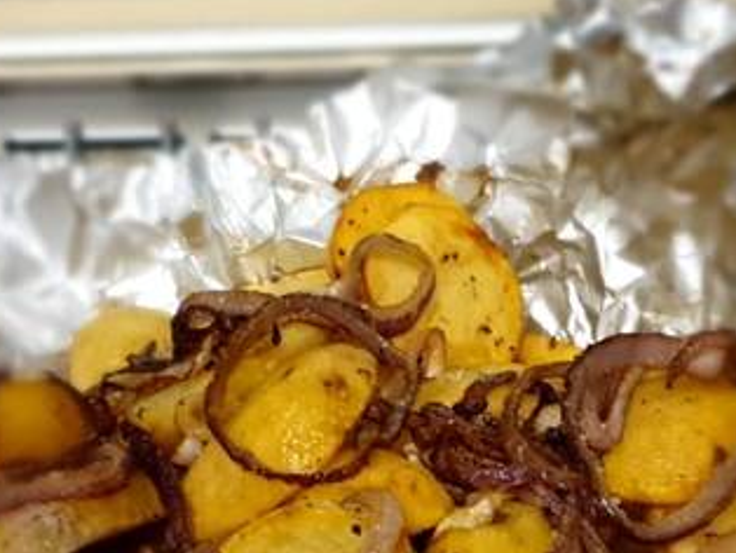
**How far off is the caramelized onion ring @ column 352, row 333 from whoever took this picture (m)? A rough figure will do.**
0.50 m

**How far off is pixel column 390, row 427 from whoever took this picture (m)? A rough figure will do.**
0.49 m

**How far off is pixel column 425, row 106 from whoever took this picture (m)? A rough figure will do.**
0.60 m

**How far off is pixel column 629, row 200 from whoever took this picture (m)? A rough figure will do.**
0.60 m

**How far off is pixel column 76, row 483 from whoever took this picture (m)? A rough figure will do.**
0.45 m

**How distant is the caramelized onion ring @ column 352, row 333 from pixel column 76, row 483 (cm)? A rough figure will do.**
8 cm

